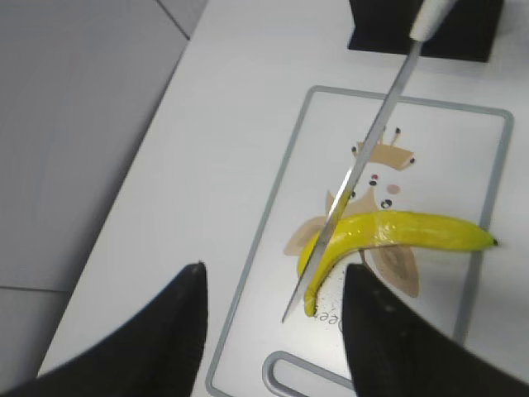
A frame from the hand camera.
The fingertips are 29.8 cm off the table.
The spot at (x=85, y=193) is 2.1 cm above the table.
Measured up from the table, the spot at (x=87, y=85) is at 7.8 cm.
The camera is 41.6 cm above the table.
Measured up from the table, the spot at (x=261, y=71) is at 0.0 cm.
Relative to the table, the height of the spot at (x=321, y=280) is 1.5 cm.
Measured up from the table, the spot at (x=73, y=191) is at 4.0 cm.
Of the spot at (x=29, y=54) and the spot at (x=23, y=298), the spot at (x=29, y=54) is higher.
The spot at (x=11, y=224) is 9.7 cm above the table.
